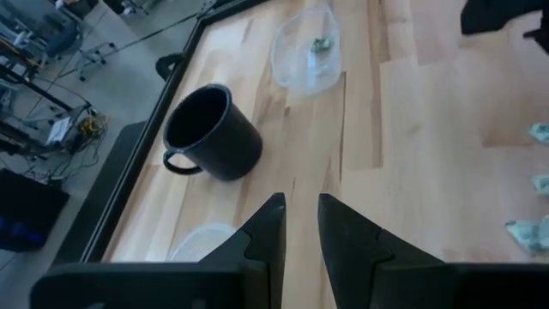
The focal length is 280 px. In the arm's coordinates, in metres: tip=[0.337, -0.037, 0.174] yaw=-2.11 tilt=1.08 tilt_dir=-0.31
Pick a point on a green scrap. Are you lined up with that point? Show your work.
Green scrap: pixel (322, 43)
Where the gripper would land if lowered vertically: (370, 298)
Gap right in the picture ≈ 0.007 m (as if seen from straight overhead; perspective puts the point's pixel left of the landing spot)
Gap up in the picture ≈ 0.351 m
Picture right, in the arm's axes = (cos(yaw), sin(yaw)) = (cos(-2.11), sin(-2.11)) = (-0.513, -0.858)
Picture up, in the arm's axes = (-sin(yaw), cos(yaw)) = (0.858, -0.513)
Move = gap right × picture right + gap up × picture up = 0.007 × (-0.513, -0.858) + 0.351 × (0.858, -0.513) = (0.298, -0.186) m
New position = tip + move = (0.337, -0.037) + (0.298, -0.186) = (0.635, -0.223) m
Length of the move = √(0.298² + (-0.186)²) = 0.351 m
Lined up (within 0.02 m)? 0.351 ≥ 0.02, so no
